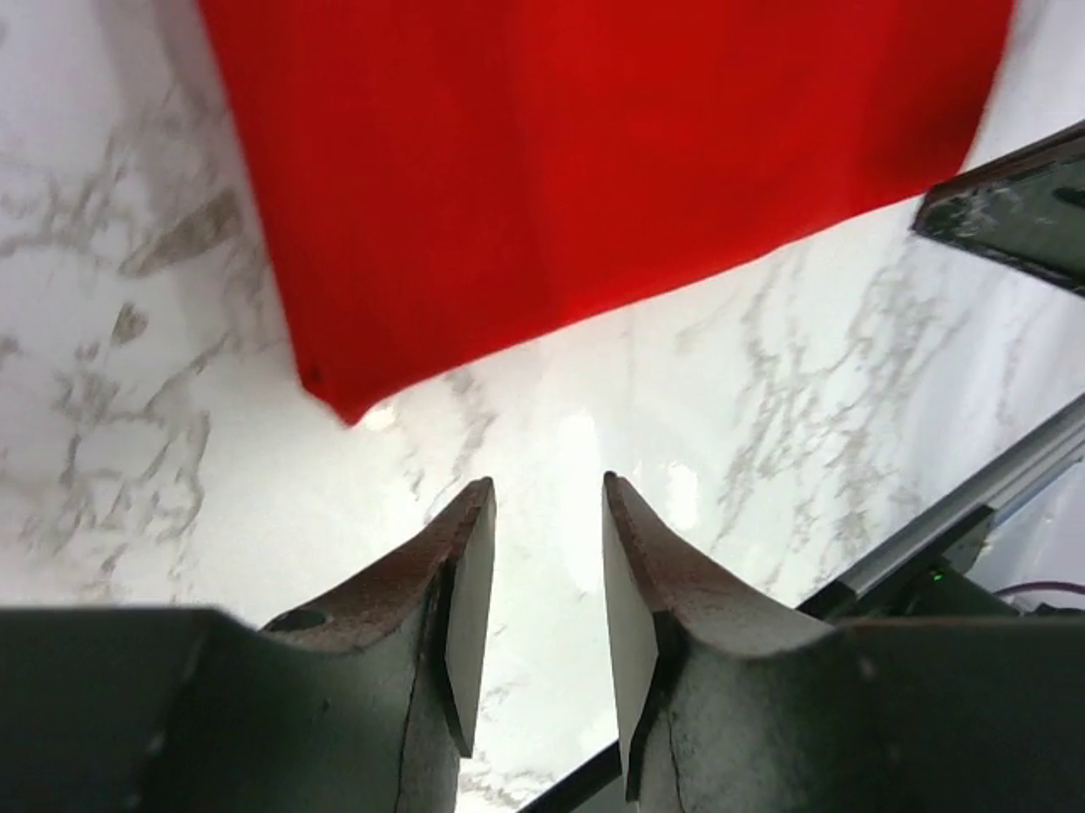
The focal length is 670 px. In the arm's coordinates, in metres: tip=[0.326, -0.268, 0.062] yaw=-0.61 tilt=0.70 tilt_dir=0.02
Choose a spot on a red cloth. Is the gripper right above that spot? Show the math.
Red cloth: pixel (484, 173)
Spot straight below the gripper: (444, 405)
Gap right in the picture ≈ 0.005 m
Gap up in the picture ≈ 0.064 m
Picture right, in the arm's axes = (cos(yaw), sin(yaw)) = (cos(-0.61), sin(-0.61)) = (0.820, -0.573)
Picture up, in the arm's axes = (-sin(yaw), cos(yaw)) = (0.573, 0.820)
Move = gap right × picture right + gap up × picture up = 0.005 × (0.820, -0.573) + 0.064 × (0.573, 0.820) = (0.041, 0.050) m
New position = tip + move = (0.326, -0.268) + (0.041, 0.050) = (0.367, -0.218) m
Length of the move = √(0.041² + 0.050²) = 0.065 m
Lined up (within 0.02 m)? 0.065 ≥ 0.02, so no
